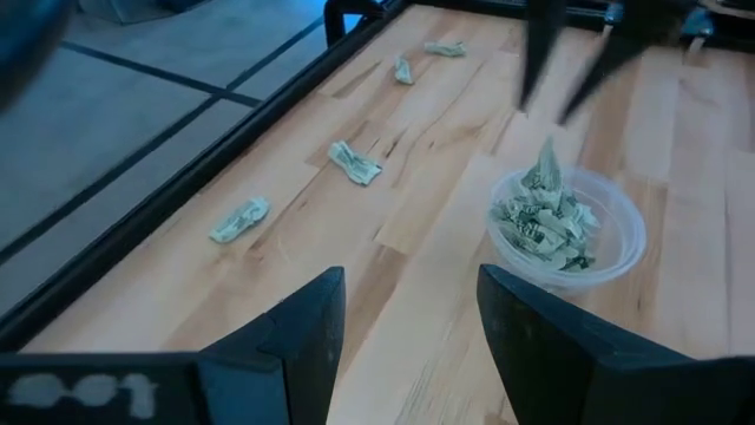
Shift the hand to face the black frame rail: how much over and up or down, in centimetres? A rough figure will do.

Left 27 centimeters and down 11 centimeters

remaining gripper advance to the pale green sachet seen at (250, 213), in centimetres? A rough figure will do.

23 centimeters

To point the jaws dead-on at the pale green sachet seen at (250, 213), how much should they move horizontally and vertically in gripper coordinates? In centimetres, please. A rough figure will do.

Left 13 centimeters and down 6 centimeters

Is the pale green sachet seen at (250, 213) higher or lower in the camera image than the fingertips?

Higher

